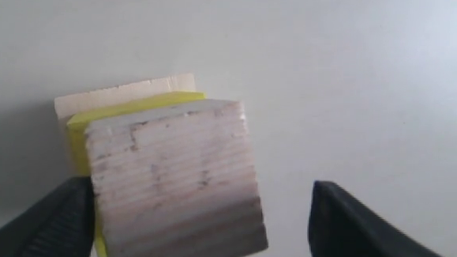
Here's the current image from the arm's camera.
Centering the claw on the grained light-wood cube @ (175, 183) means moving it 9 millimeters left and 15 millimeters up.
